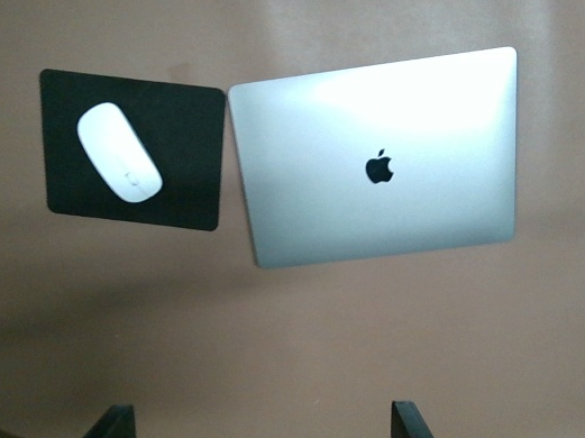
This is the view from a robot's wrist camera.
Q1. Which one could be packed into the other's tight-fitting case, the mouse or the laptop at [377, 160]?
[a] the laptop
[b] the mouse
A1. b

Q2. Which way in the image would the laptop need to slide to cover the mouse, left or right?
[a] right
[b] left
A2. b

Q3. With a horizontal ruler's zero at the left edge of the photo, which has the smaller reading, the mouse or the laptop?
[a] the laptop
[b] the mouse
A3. b

